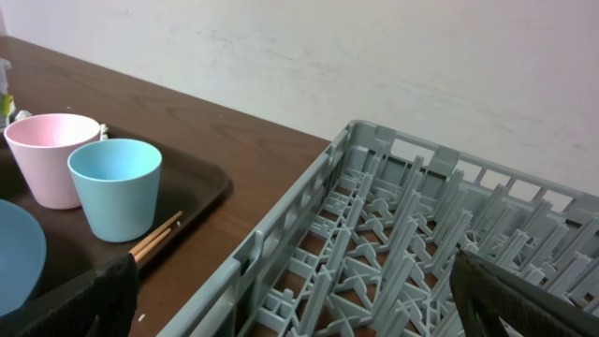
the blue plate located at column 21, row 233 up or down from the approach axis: down
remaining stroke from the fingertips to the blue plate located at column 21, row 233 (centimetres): 12.5
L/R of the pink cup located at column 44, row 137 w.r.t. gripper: left
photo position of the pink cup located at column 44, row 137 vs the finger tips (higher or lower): higher
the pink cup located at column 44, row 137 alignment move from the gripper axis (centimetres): 26.6 to the left and 3.1 down
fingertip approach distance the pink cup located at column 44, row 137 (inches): 8.9
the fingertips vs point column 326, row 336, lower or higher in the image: higher
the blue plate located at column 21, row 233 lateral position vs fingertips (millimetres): 222 to the left
